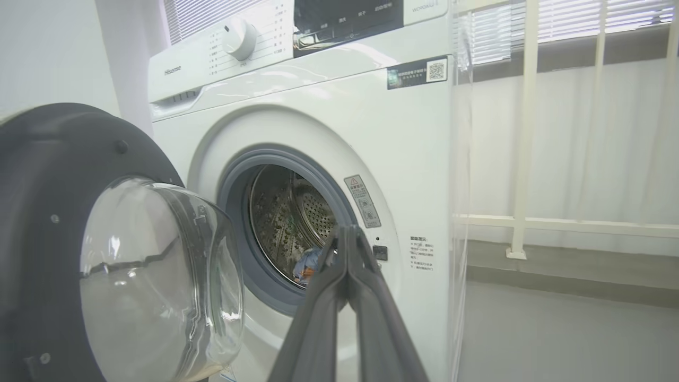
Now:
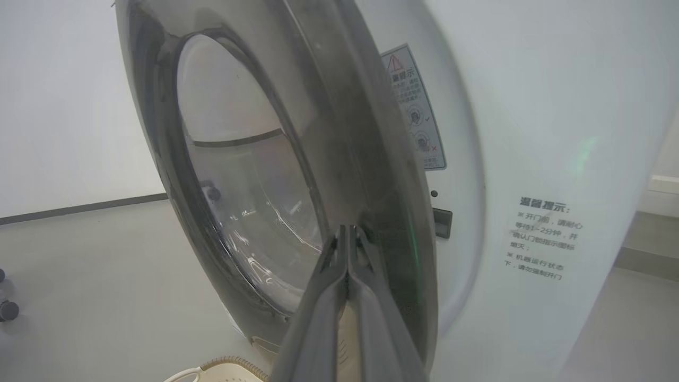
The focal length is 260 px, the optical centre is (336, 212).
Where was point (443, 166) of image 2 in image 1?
[380, 225]
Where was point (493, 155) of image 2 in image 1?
[400, 219]
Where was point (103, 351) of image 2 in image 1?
out of view
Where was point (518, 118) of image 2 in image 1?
[404, 206]
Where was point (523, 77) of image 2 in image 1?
[404, 192]
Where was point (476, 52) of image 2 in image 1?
[388, 182]
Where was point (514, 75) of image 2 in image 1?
[401, 191]
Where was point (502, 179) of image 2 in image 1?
[404, 229]
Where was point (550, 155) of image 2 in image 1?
[417, 219]
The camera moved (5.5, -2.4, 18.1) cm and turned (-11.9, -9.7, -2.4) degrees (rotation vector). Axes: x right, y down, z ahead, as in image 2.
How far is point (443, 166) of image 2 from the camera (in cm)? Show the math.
Match in image 1: (380, 225)
Lens distortion: small
With the camera's turn undone = (380, 225) rotated by (11.9, 9.7, 2.4) degrees = (429, 173)
Shift in x = 429 − 443 = -14 px
Pixels from centre = 429 − 336 = 93 px
Depth = (focal length × move right − pixels from centre × move ahead) ÷ shift = (260 × 5.5 − 93 × 18.1) ÷ (-14) = (1430 − 1683.3) ÷ (-14) = -253.3 ÷ (-14) = 18.1 cm
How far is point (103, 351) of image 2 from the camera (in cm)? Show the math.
Match in image 1: out of view, so can't triangulate
Depth by eye ≈ 67.4 cm
